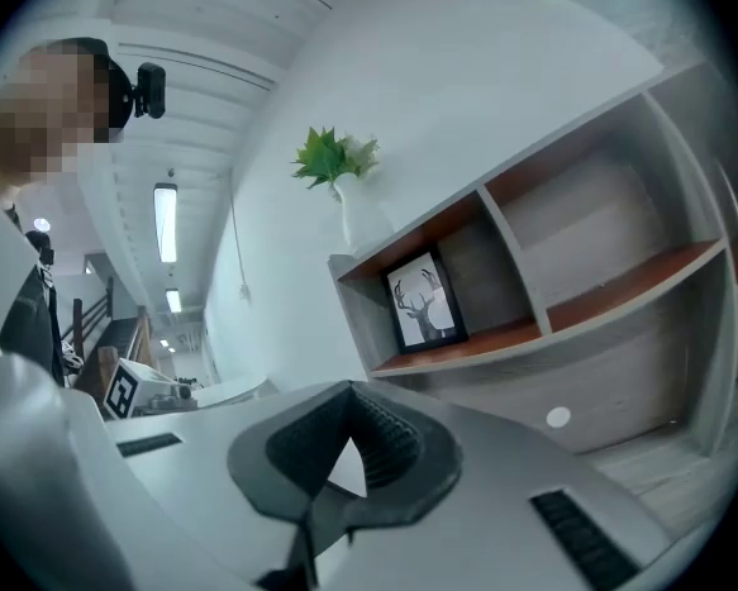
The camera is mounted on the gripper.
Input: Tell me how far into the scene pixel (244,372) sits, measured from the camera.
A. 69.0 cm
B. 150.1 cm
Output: B. 150.1 cm
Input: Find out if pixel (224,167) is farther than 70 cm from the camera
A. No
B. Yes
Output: B. Yes
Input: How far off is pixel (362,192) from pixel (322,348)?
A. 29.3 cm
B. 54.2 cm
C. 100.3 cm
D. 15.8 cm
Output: B. 54.2 cm
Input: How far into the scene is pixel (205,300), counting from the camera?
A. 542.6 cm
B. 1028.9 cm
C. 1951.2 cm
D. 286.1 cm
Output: D. 286.1 cm
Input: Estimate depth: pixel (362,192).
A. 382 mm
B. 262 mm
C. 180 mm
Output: A. 382 mm
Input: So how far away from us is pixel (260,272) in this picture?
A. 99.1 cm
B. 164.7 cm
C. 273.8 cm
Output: A. 99.1 cm
